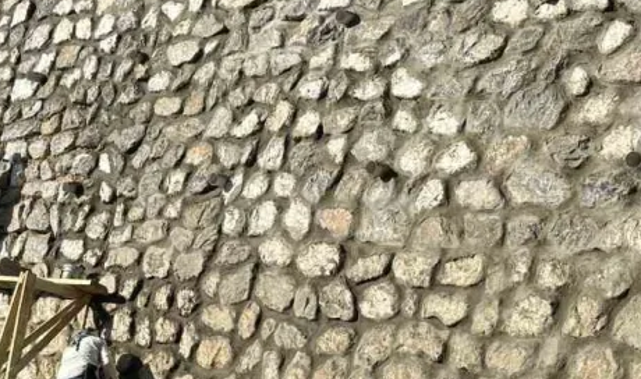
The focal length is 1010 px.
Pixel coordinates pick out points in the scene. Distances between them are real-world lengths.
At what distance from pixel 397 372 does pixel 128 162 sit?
9.35 feet

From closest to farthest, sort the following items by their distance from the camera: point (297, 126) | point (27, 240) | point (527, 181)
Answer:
point (527, 181) → point (297, 126) → point (27, 240)

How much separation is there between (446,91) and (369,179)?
26.1 inches

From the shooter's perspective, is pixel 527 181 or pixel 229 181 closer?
pixel 527 181

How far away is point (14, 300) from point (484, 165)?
134 inches

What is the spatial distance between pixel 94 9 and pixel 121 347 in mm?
2989

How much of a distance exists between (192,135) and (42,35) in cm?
239

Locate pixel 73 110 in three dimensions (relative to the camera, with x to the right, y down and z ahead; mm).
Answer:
(-2001, -645, 8000)

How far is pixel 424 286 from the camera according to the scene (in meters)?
5.64

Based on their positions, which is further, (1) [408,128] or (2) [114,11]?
(2) [114,11]

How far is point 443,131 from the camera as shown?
5883 mm

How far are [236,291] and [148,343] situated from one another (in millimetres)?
813

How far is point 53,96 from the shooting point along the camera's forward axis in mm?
8225

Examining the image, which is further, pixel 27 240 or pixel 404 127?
pixel 27 240

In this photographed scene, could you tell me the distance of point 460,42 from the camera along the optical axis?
5990 millimetres

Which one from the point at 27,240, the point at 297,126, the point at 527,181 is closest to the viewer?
the point at 527,181

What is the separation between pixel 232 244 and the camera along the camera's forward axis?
655cm

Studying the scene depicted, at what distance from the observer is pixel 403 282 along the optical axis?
5723 mm

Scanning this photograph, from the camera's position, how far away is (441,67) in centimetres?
602

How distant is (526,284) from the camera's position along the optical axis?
5.31m

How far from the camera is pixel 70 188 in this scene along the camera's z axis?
7.72 metres

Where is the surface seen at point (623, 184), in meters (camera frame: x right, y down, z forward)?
(1.44, -0.02, 5.19)

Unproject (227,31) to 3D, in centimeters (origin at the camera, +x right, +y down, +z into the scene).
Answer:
(-66, -112, 715)
